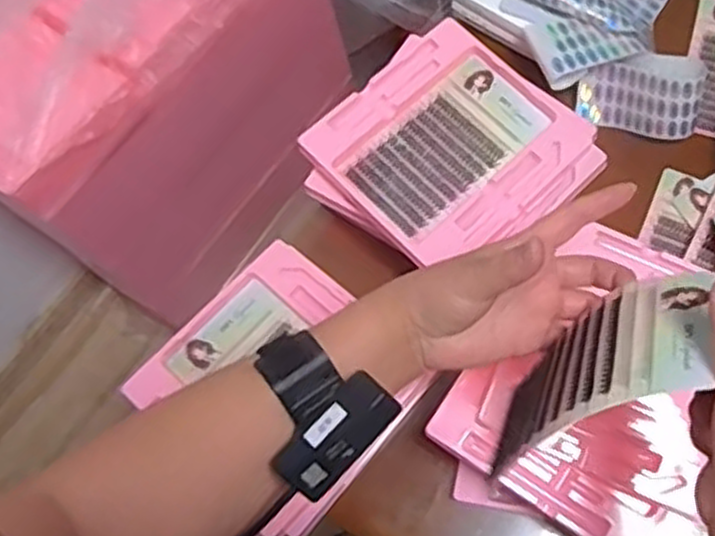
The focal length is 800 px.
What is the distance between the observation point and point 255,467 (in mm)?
475

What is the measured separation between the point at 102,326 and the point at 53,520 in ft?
4.267

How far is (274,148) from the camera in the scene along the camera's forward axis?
1.503m

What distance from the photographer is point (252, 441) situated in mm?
478

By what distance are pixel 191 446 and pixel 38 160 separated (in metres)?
0.675

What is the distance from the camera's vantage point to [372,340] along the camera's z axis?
48.2 centimetres

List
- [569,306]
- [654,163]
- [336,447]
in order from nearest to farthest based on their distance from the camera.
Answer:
[336,447]
[569,306]
[654,163]

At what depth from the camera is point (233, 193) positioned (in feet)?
4.917

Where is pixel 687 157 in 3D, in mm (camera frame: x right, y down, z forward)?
(338, -113, 773)

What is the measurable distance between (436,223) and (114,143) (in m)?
0.568

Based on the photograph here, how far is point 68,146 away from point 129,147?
0.100m

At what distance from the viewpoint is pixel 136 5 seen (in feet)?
3.456

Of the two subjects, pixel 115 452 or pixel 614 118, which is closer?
pixel 115 452

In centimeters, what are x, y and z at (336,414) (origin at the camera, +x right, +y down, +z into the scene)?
(-0.9, 7.9, 44.9)

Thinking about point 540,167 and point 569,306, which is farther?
point 540,167

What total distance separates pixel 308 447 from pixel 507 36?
0.543 m

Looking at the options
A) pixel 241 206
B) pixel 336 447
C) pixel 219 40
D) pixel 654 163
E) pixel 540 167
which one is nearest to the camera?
pixel 336 447

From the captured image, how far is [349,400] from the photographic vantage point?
1.480 feet

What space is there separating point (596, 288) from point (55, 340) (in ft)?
4.580

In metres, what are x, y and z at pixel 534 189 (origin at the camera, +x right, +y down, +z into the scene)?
(0.157, -0.069, 0.691)

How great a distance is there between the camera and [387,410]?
17.63 inches

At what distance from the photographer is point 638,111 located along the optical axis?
2.513 ft

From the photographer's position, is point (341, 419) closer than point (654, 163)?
Yes
